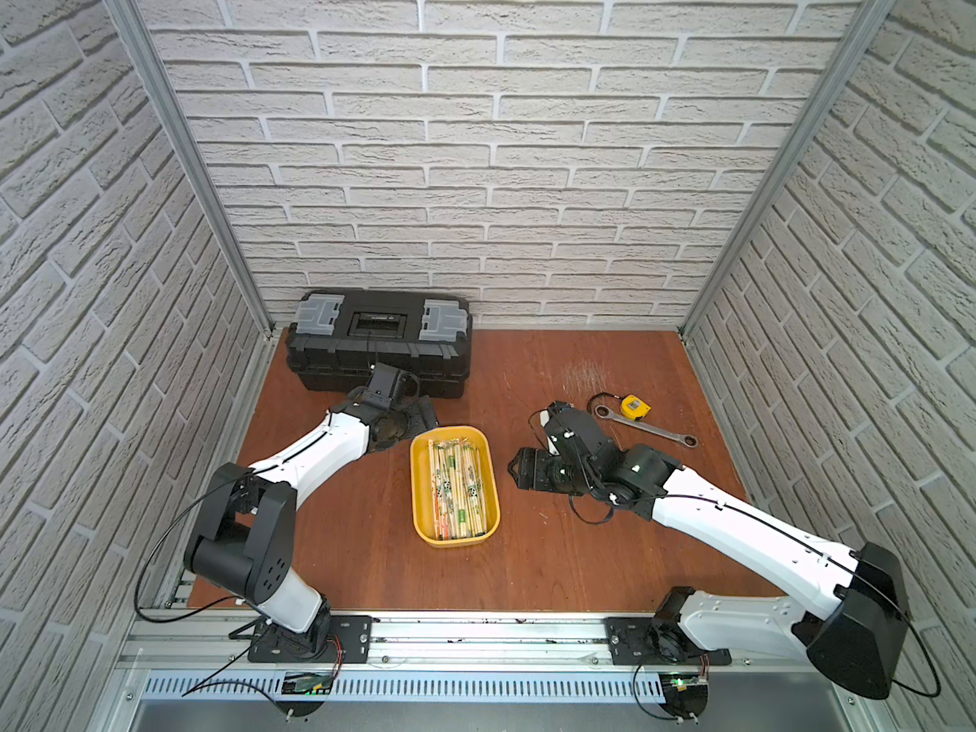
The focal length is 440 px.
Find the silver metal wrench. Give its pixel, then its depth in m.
(603, 411), 1.053 m
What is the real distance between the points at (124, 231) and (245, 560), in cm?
60.4
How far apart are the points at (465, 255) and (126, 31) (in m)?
0.729
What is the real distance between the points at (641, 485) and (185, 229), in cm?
95.4
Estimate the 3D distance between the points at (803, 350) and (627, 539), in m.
0.502
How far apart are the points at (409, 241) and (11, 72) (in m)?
0.686
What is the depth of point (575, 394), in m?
1.092
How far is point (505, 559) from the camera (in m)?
0.847
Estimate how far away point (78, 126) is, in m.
0.633
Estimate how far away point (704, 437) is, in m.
1.018
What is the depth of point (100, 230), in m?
0.676
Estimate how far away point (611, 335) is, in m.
1.220
